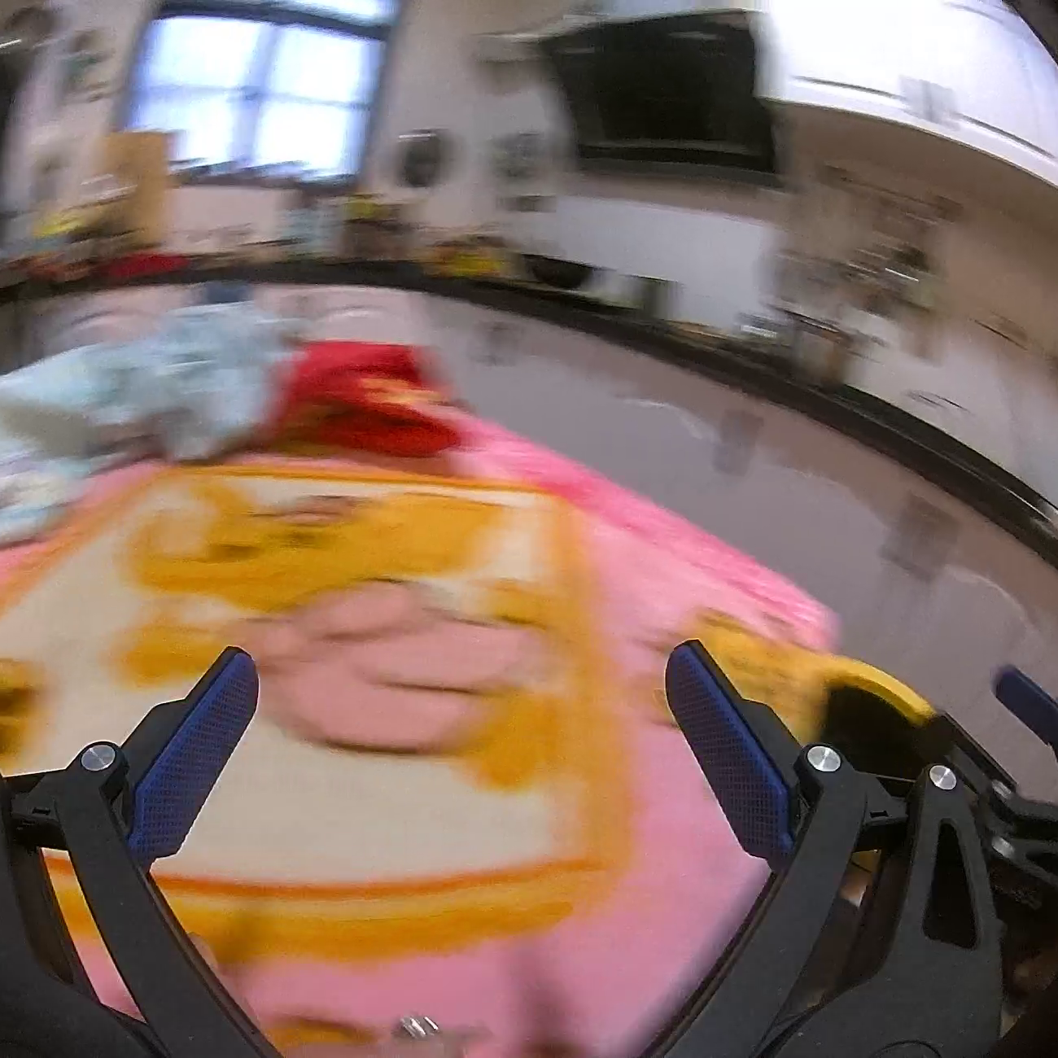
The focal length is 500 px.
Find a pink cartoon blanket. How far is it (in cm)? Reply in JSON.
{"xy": [462, 817], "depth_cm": 19.8}
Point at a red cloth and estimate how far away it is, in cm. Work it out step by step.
Location: (349, 395)
Opposite edges: (285, 389), (445, 405)
Size in the image = √((445 − 285)² + (405 − 389)²) = 161 px
True size ≈ 17.0 cm
Depth = focal length × true size ÷ size in the image = 500 × 17.0 ÷ 161 = 52.8 cm
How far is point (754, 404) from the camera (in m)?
0.831
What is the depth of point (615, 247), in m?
1.566
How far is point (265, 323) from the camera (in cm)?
54.9
